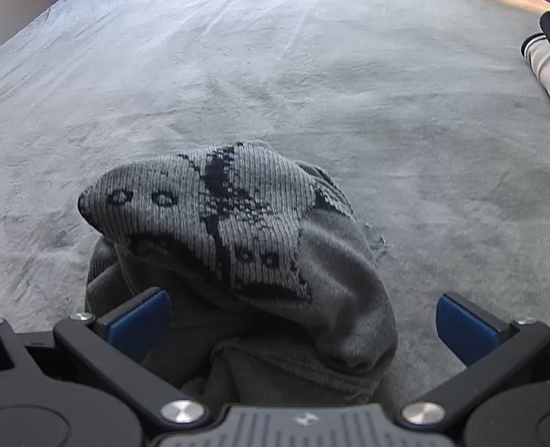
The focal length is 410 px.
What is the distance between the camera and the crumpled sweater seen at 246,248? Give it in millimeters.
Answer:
About 199 mm from the camera.
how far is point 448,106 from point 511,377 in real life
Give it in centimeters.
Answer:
About 37.1 cm.
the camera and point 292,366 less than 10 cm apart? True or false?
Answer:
false
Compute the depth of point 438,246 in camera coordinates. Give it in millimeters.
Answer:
Estimated at 275 mm.
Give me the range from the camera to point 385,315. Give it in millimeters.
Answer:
Maybe 208 mm.
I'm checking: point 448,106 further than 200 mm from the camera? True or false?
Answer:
true
